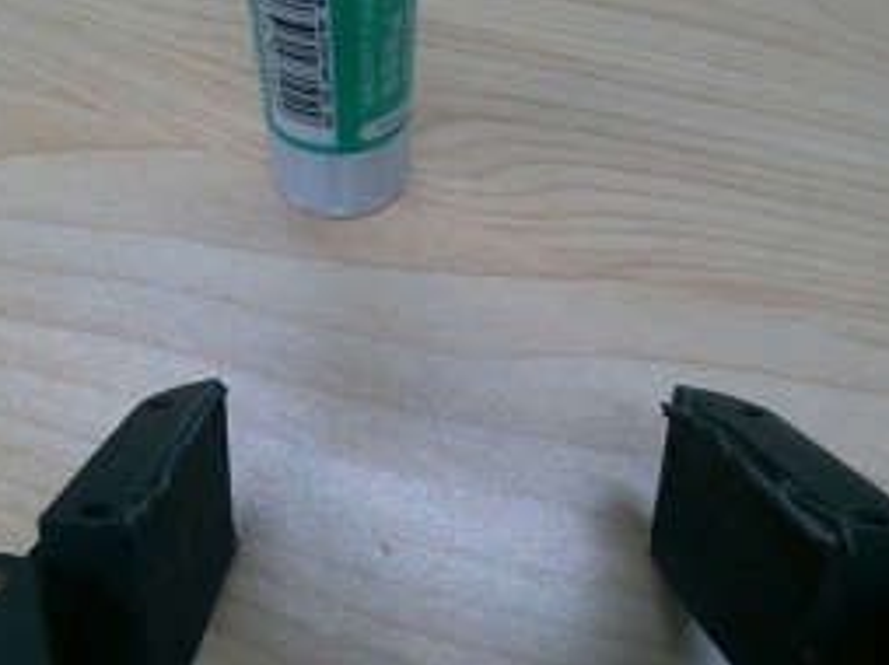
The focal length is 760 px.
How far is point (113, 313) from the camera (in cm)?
12.6
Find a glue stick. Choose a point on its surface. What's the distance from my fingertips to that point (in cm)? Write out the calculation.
Where the fingertips would meet: at (443, 460), depth ≈ 11.2 cm
Glue stick: at (337, 103), depth ≈ 11.6 cm
Forward = object depth − fingertip depth = 11.6 − 11.2 = 0.4 cm
Right of the fingertips ≈ -1.6 cm
Down from the fingertips ≈ -5.4 cm
Total distance = √(forward² + right² + down²) = √(0.4² + (-1.6)² + (-5.4)²) = 5.6 cm
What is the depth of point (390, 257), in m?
0.13
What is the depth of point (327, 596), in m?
0.10
